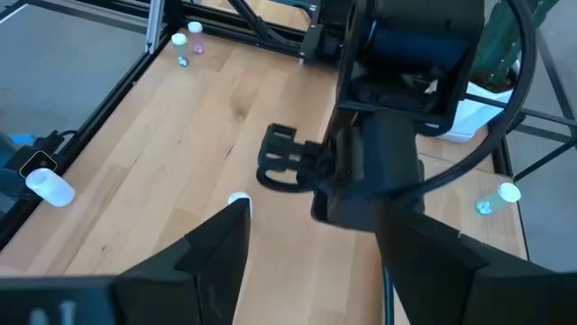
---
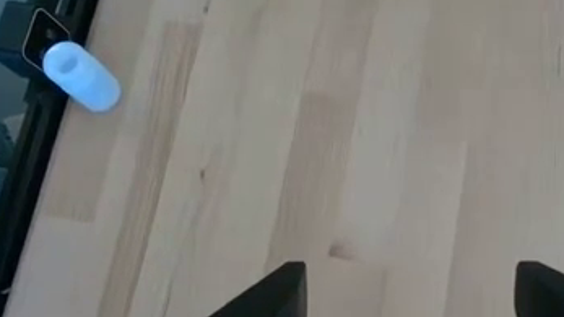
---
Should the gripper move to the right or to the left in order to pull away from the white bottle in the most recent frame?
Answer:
right
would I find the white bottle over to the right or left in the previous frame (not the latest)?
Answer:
left
